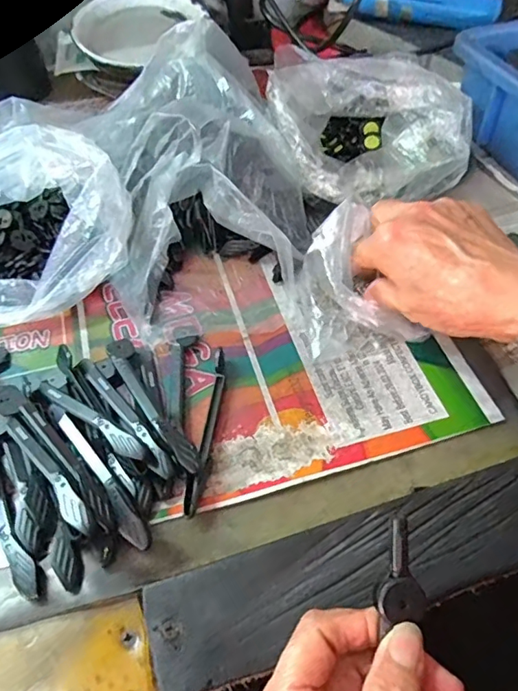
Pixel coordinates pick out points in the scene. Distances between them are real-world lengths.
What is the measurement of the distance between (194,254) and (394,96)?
212 millimetres

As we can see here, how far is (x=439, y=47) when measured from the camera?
1.784ft

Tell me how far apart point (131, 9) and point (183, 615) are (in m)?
0.596

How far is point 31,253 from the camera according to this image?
0.364 meters

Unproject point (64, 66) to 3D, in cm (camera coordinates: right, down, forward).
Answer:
(-20.6, -29.5, 54.9)

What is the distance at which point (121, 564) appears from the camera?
25.8 cm

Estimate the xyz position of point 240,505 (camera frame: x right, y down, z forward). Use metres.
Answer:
(-0.010, 0.087, 0.280)

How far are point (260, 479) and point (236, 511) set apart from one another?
0.022 m

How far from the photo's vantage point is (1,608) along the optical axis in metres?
0.245

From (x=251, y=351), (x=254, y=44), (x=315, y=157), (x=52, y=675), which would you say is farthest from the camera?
(x=254, y=44)

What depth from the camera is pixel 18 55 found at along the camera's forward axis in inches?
20.50

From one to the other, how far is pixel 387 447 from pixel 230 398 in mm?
98

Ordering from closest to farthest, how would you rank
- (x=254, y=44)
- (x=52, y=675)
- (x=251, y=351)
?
(x=52, y=675) < (x=251, y=351) < (x=254, y=44)

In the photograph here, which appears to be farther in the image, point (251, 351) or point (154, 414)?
point (251, 351)

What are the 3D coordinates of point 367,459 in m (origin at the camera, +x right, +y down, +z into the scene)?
(0.062, 0.065, 0.296)

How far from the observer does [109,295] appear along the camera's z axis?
14.72 inches

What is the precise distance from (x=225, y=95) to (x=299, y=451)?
0.278 m

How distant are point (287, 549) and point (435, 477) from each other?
0.096 meters

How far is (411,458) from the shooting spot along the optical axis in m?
0.297

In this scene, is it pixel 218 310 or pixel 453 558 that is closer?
pixel 453 558

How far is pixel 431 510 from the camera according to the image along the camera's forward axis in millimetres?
270

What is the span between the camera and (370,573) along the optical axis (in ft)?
0.827
